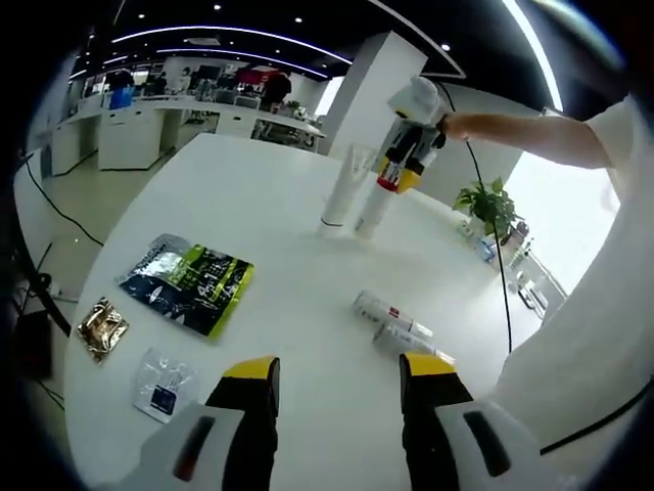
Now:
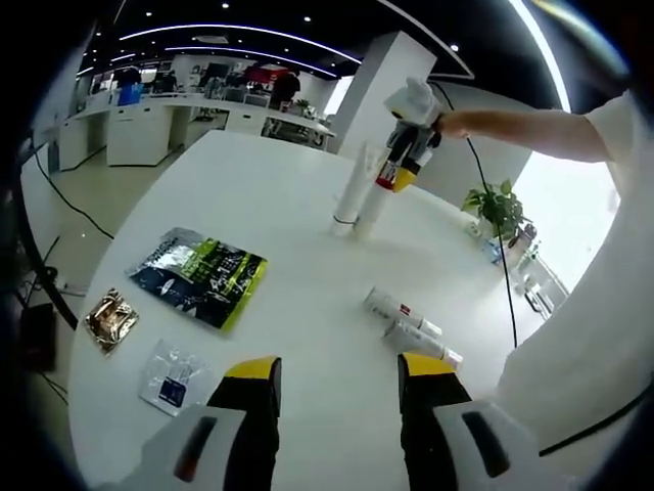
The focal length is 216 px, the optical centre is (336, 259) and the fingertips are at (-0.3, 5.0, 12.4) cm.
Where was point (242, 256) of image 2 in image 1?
[229, 261]
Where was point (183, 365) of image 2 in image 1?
[173, 373]
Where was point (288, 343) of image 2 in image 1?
[279, 346]
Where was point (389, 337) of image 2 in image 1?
[379, 340]
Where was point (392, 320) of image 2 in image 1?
[382, 323]
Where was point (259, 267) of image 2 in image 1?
[245, 273]
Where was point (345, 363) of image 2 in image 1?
[335, 367]
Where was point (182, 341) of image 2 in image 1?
[171, 349]
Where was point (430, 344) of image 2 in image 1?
[421, 346]
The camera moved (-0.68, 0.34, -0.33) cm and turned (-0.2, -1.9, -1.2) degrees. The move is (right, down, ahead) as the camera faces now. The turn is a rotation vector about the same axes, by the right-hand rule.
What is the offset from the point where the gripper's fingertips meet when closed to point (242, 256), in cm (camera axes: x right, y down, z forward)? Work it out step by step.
In image 1: (229, 261)
Lens distortion: small
Without the rotation = (229, 261) rotated by (0.2, 1.9, 1.2) degrees = (238, 258)
Parallax in x = 238 - 242 = -4 px, too small to triangulate
Depth by eye: about 26.2 cm
Right of the camera: about -12.2 cm
Down from the camera: about -0.4 cm
From the fingertips = (right, down, depth) - fingertips = (-12.2, -0.4, 26.2) - (-0.3, 5.0, 12.4) = (-11.9, -5.4, 13.8) cm
Between the fingers? no
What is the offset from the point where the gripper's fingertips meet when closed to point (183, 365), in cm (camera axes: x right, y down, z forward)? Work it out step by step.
In image 1: (173, 373)
Lens distortion: too large to triangulate
Depth by eye: about 14.0 cm
Right of the camera: about -13.8 cm
Down from the camera: about 9.5 cm
From the fingertips = (right, down, depth) - fingertips = (-13.8, 9.5, 14.0) - (-0.3, 5.0, 12.4) = (-13.5, 4.5, 1.6) cm
Between the fingers? no
